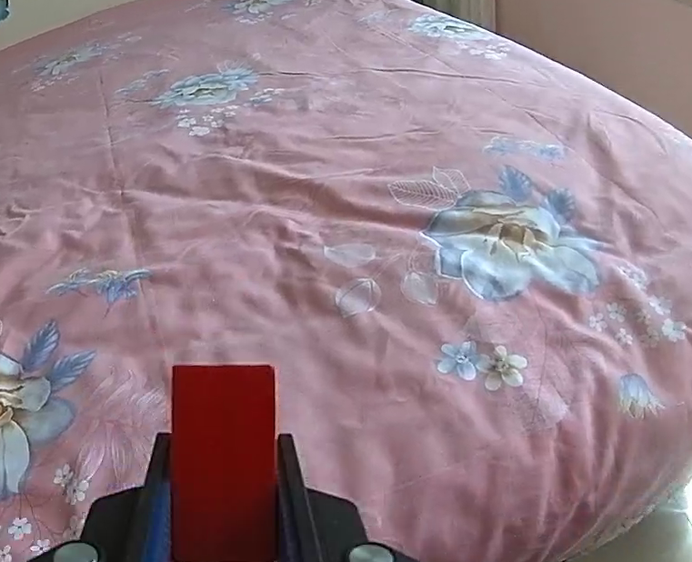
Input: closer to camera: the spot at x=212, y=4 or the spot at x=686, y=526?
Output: The spot at x=686, y=526 is nearer.
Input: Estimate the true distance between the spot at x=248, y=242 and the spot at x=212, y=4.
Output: Just about 1379 mm.
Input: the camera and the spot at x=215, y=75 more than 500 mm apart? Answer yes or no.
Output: Yes
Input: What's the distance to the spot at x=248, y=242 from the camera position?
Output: 666 mm.
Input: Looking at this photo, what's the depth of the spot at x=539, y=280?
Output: About 575 mm from the camera.
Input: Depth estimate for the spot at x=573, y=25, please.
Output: It's roughly 1692 mm from the lens.
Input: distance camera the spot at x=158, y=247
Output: The camera is 672 mm from the spot at x=158, y=247.
